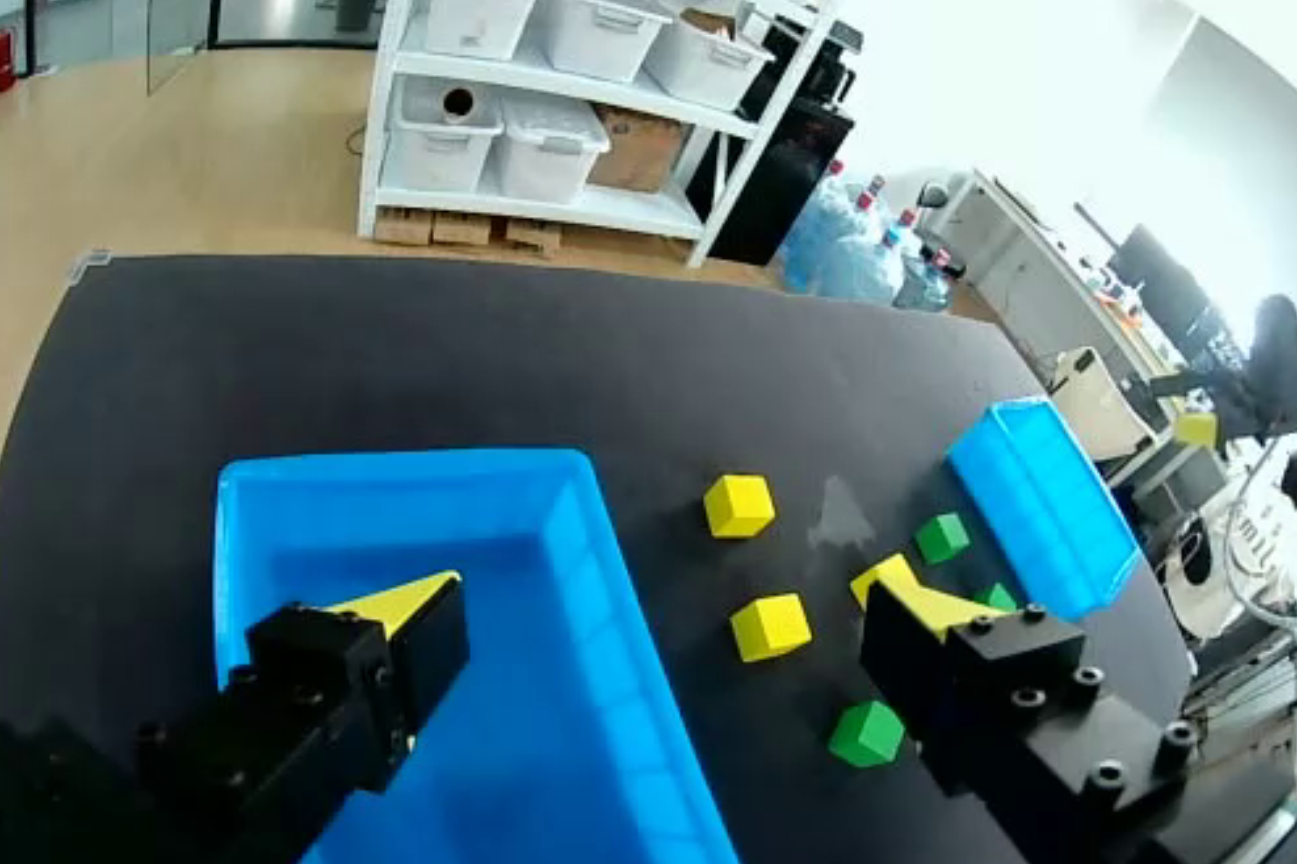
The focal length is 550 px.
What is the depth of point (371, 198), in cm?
131.8
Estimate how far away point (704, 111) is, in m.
1.43
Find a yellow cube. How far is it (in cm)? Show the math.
Position in the image: (739, 500)
Endpoints: (707, 506), (773, 506)
Size in the image = 773 - 707 = 66 px
Physical size ≈ 4.1 cm
Depth = focal length × physical size / size in the image = 550 × 4.1 / 66 = 34.2 cm
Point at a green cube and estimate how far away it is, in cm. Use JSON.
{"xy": [867, 736], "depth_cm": 24.5}
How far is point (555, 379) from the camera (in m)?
0.37
